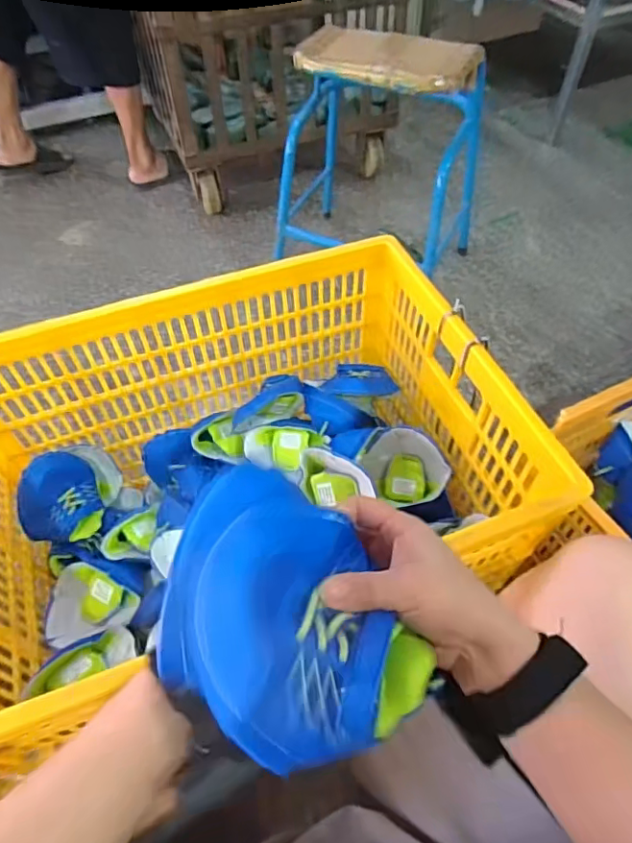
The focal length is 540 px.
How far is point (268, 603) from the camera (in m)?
0.258
